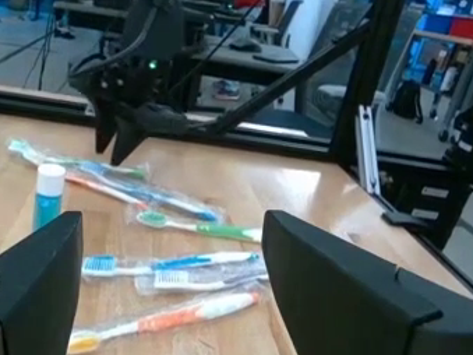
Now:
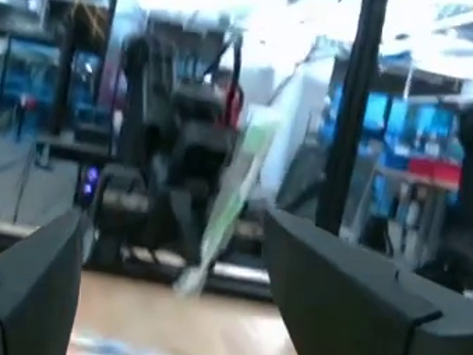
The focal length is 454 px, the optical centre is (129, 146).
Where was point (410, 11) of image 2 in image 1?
out of view
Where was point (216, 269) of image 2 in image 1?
[244, 126]
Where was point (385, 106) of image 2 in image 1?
out of view
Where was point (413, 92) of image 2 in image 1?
out of view
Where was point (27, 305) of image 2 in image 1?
on the gripper
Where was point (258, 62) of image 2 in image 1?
out of view
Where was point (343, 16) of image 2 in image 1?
out of view
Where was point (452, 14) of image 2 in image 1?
out of view
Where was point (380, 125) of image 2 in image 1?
out of view
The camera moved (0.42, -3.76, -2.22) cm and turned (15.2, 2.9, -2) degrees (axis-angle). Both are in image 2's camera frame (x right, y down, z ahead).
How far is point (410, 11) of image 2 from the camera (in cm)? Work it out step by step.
Same point in image 1: out of view, so can't triangulate
Depth ≈ 453.1 cm
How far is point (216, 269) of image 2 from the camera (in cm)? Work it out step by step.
Same point in image 1: (244, 126)
Lens distortion: small
Corrected for the turn = (244, 126) rotated by (-15.2, -2.9, 2) degrees = (221, 251)
Parallax in y = 251 − 269 = -18 px
Pixels from centre = 251 − 146 = 105 px
Depth = (focal length × move down − pixels from centre × move ahead) ÷ parallax = (454 × (-3.76) − 105 × (-2.22)) ÷ (-18) = (-1707.04 − (-233.1)) ÷ (-18) = -1473.94 ÷ (-18) = 81.9 cm
